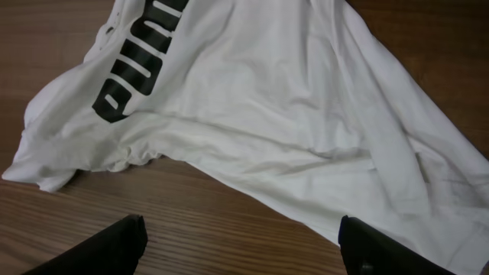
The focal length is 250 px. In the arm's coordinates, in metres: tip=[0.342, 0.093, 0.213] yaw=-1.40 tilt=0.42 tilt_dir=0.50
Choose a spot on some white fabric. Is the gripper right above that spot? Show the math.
White fabric: pixel (286, 105)
Going straight down, the gripper lands at: (268, 158)
Gap right in the picture ≈ 0.021 m
Gap up in the picture ≈ 0.067 m
Picture right, in the arm's axes = (cos(yaw), sin(yaw)) = (cos(-1.40), sin(-1.40)) = (0.170, -0.985)
Picture up, in the arm's axes = (-sin(yaw), cos(yaw)) = (0.985, 0.170)
Move = gap right × picture right + gap up × picture up = 0.021 × (0.170, -0.985) + 0.067 × (0.985, 0.170) = (0.070, -0.009) m
Goal = tip + move = (0.342, 0.093) + (0.070, -0.009) = (0.412, 0.084) m
Length of the move = √(0.070² + (-0.009)²) = 0.071 m
Lined up (within 0.02 m)? 0.071 ≥ 0.02, so no
